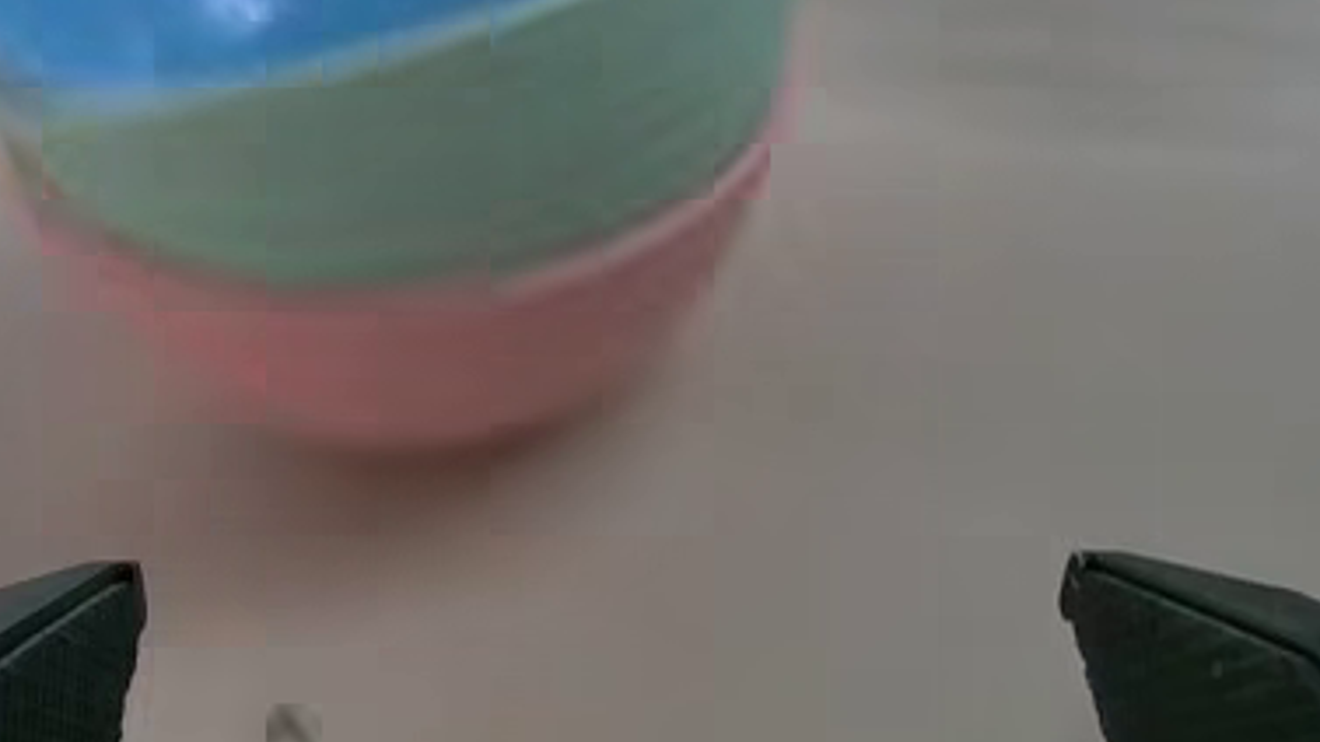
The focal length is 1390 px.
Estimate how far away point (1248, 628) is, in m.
0.080
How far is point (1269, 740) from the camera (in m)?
0.077
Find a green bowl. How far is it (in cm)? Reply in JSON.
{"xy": [460, 113], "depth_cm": 16.8}
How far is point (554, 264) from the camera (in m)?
0.188
